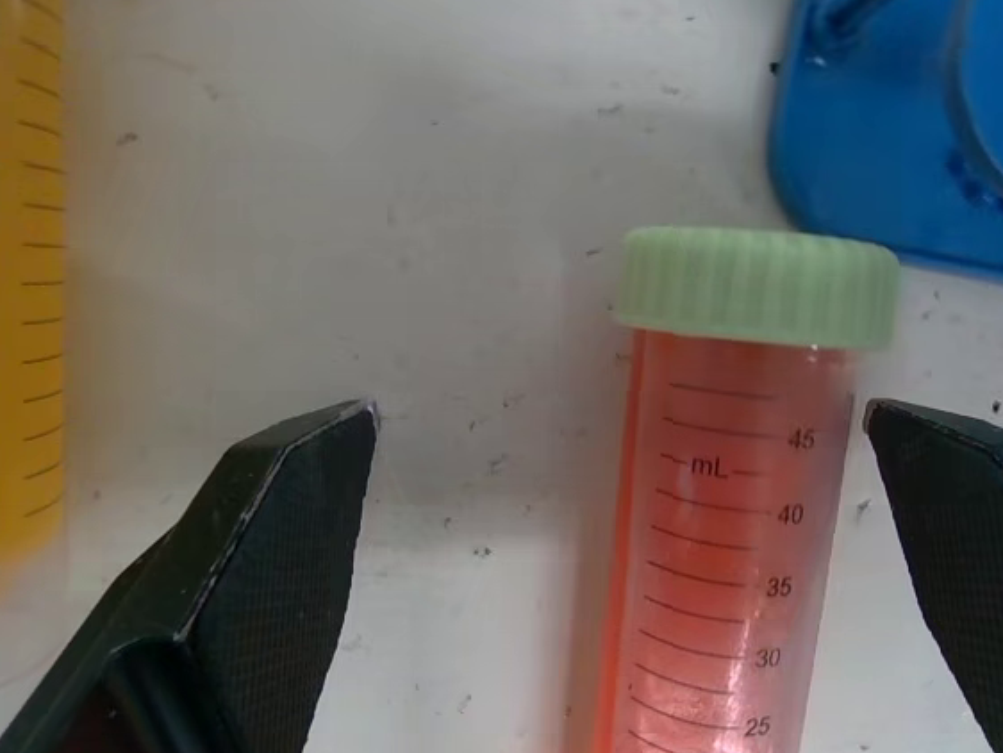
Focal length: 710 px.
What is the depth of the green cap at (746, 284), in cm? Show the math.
Real size ≈ 3.5 cm
Edge pixels: (625, 273), (895, 298)
Size in the image = √((895 − 625)² + (298 − 273)²) = 271 px
Distance from the camera = focal length × real size / size in the image = 710 × 3.5 / 271 = 9.2 cm
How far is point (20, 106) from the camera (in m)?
0.089
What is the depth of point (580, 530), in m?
0.112
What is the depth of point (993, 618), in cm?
7.2
